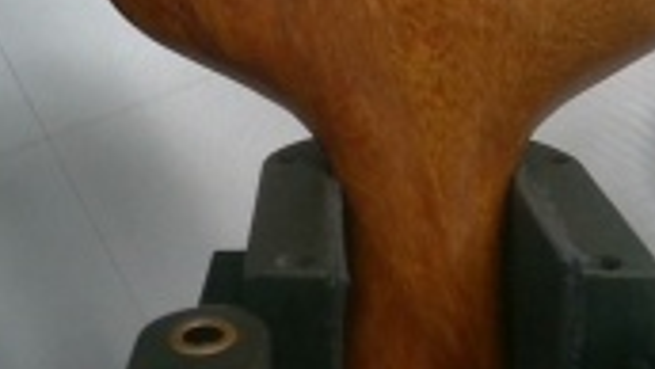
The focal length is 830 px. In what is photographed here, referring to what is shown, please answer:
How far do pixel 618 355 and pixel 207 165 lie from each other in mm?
224

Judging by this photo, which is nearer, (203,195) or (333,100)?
(333,100)

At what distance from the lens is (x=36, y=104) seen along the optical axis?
0.303m

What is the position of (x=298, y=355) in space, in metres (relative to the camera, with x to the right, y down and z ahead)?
(-0.003, 0.015, 0.074)

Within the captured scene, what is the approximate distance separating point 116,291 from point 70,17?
136 millimetres

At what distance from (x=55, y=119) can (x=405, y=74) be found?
24.0 centimetres

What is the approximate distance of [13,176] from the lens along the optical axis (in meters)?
0.280

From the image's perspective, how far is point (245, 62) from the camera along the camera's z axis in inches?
3.37

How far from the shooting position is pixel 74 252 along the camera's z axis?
261 millimetres

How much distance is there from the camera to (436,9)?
0.082 meters

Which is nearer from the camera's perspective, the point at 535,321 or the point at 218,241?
the point at 535,321

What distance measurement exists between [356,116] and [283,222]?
1.3cm

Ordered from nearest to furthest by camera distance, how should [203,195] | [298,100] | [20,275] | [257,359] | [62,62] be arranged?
1. [257,359]
2. [298,100]
3. [20,275]
4. [203,195]
5. [62,62]

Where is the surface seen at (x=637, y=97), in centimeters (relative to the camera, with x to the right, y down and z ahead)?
(11.9, -3.4, 31.4)

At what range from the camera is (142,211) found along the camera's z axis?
272mm

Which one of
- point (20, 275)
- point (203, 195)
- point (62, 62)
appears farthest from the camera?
point (62, 62)

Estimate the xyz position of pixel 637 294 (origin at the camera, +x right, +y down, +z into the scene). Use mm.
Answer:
(27, 9, 71)

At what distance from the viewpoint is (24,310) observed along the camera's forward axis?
24.7cm

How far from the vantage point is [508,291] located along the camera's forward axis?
0.088 metres

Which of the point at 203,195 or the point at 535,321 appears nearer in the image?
the point at 535,321

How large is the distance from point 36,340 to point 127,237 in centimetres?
4.3

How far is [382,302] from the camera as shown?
84 mm
